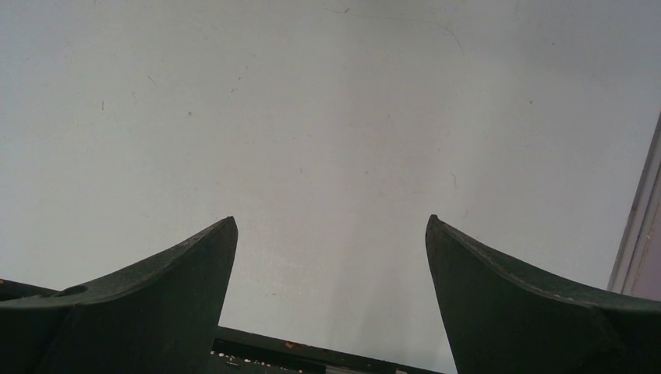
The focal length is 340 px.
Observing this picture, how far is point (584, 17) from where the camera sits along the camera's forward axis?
368 mm

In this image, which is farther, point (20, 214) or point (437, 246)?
point (20, 214)

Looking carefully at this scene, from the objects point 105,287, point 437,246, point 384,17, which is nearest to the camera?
point 105,287

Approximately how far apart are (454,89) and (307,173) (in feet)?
0.631

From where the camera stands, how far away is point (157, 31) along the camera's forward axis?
38.1cm

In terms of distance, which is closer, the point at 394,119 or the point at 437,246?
the point at 437,246

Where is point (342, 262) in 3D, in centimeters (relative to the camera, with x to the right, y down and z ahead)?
(1.1, 9.0, 40.1)

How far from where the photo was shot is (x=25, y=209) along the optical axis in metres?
0.406

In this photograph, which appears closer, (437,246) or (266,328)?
(437,246)

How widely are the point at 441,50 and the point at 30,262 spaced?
0.556 m

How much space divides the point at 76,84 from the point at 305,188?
0.294 m

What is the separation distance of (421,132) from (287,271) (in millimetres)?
228

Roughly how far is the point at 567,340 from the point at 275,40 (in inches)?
15.29

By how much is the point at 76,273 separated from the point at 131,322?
0.445 metres

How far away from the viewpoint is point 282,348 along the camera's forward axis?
0.423 meters

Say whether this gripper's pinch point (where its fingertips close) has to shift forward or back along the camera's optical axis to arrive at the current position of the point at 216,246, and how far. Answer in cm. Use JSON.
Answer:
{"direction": "back", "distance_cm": 2.6}

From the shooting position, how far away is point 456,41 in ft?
1.226

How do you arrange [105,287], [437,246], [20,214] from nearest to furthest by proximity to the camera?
1. [105,287]
2. [437,246]
3. [20,214]

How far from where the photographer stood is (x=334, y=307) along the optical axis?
0.407 meters

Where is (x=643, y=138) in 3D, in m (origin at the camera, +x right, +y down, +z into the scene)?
(0.353, -0.056, 0.379)

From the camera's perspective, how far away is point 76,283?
414mm

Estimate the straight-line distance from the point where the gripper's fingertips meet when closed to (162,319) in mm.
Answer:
79

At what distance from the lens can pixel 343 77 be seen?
14.99 inches

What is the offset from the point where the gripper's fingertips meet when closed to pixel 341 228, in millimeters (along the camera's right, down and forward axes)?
(11, 32, 248)

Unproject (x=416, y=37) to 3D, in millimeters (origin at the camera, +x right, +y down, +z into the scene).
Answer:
(93, -168, 375)

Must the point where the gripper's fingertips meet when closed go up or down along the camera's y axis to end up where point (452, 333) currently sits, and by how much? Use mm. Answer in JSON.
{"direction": "down", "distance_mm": 34}

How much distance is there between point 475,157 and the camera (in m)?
0.385
